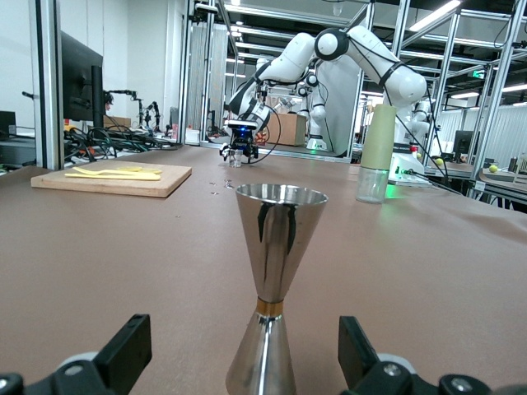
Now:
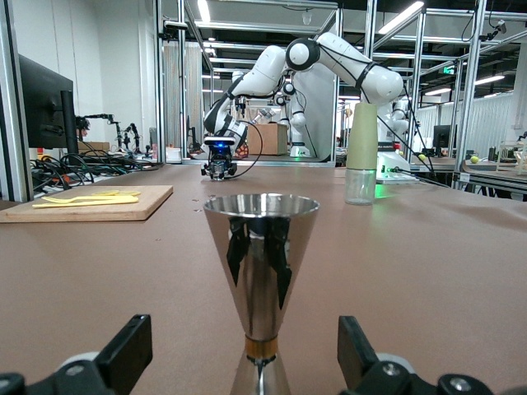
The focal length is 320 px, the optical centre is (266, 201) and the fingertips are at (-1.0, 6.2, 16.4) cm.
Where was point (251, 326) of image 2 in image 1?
[263, 289]
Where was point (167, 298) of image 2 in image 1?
[186, 268]
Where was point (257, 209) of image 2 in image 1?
[276, 197]
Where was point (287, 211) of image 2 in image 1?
[301, 201]
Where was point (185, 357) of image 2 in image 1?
[201, 317]
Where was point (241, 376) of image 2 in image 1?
[251, 329]
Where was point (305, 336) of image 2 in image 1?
[306, 312]
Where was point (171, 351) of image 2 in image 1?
[189, 311]
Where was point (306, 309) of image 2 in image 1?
[309, 290]
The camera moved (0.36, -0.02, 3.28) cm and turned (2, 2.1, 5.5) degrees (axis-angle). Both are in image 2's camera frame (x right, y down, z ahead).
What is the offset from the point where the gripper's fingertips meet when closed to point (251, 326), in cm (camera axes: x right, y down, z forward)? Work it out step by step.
Same point in image 1: (263, 289)
Lens distortion: small
Corrected for the turn = (263, 289) rotated by (-2, -2.1, -5.5) degrees = (260, 302)
Disparity in y = 302 - 326 = -24 px
Pixels from centre = 302 - 201 = 101 px
Depth = (focal length * move down - pixels from centre * move ahead) / disparity = (320 * (-0.02) - 101 * 3.28) / (-24) = (-6.4 - 331.28) / (-24) = -337.68 / (-24) = 14.1 cm
Right of the camera = (x - centre x) * depth / focal length = (251 - 266) * 14.1 / 320 = -0.7 cm
Down from the camera = (y - centre y) * depth / focal length = (326 - 201) * 14.1 / 320 = 5.5 cm
Offset = (right, down, depth) - fingertips = (-0.7, 5.5, 14.1) - (-1.0, 6.2, 16.4) = (0.3, -0.7, -2.3) cm
Between the fingers? yes
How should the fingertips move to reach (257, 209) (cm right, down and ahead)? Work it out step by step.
Same point in image 1: (276, 197)
Lens distortion: small
Corrected for the turn = (276, 197) rotated by (-2, -2.1, -5.5) degrees = (264, 208)
Disparity in x = 264 - 257 = 7 px, too small to triangulate
Depth by eye ~ 15.5 cm
Right of the camera = (x - centre x) * depth / focal length = (257 - 266) * 15.5 / 320 = -0.4 cm
Down from the camera = (y - centre y) * depth / focal length = (209 - 201) * 15.5 / 320 = 0.4 cm
Offset = (right, down, depth) - fingertips = (-0.4, 0.4, 15.5) - (-1.0, 6.2, 16.4) = (0.6, -5.8, -0.9) cm
Between the fingers? no
